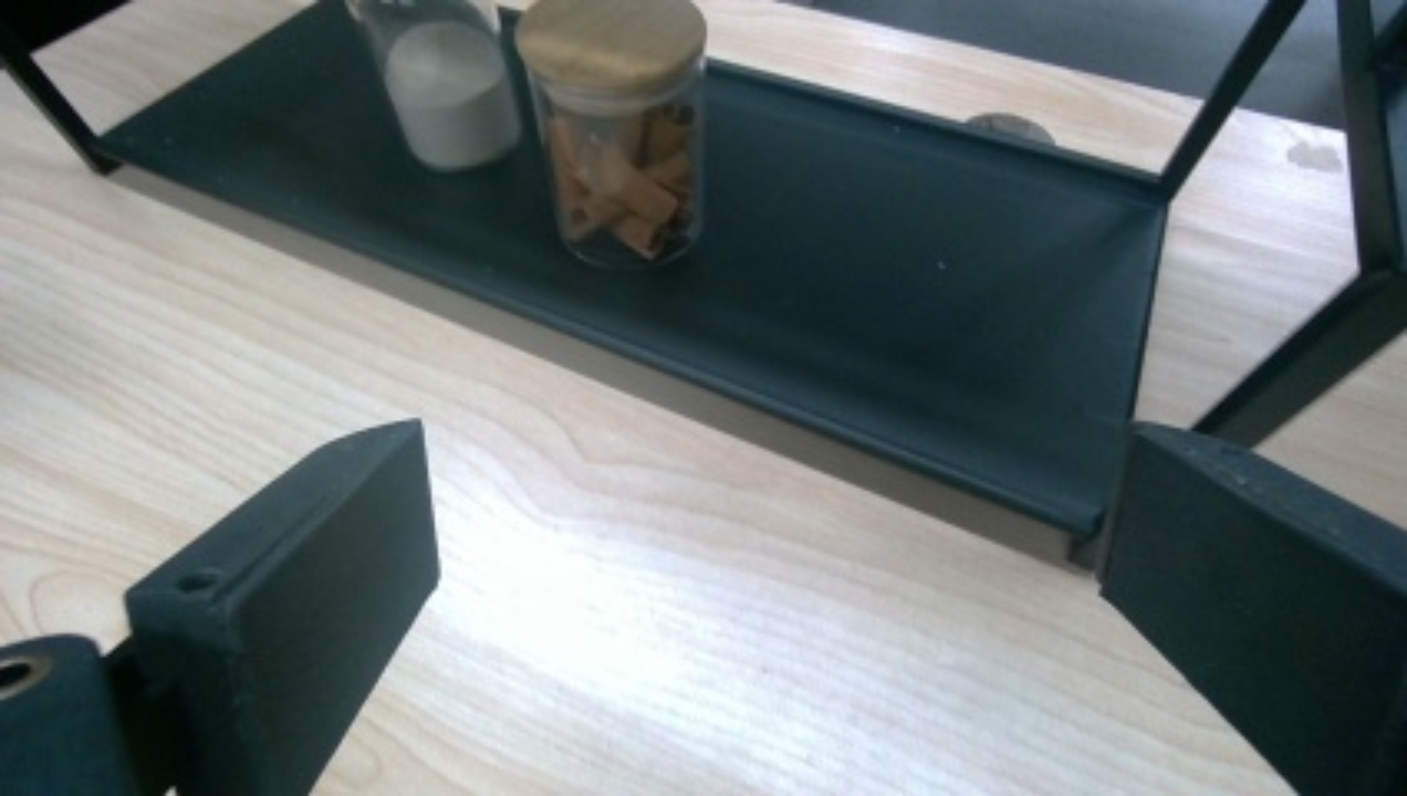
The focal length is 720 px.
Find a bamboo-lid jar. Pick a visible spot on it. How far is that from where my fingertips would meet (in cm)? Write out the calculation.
Where the fingertips would meet: at (758, 452), depth ≈ 11.2 cm
Bamboo-lid jar: at (622, 127), depth ≈ 25.3 cm
Ahead = object depth − fingertip depth = 25.3 − 11.2 = 14.1 cm
Right of the fingertips ≈ -3.6 cm
Down from the fingertips ≈ -10.4 cm
Distance = √(ahead² + right² + down²) = √(14.1² + (-3.6)² + (-10.4)²) = 17.9 cm
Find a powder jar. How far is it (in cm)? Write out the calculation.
Location: (436, 77)
Opposite edges: (385, 90), (505, 64)
Size in the image = √((505 − 385)² + (90 − 64)²) = 123 px
Actual size ≈ 5.4 cm
Depth = focal length × actual size / size in the image = 720 × 5.4 / 123 = 31.6 cm
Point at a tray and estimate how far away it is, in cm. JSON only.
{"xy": [927, 300], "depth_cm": 29.6}
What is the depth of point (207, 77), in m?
0.391
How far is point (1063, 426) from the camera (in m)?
0.261
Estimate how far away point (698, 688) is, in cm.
22.1
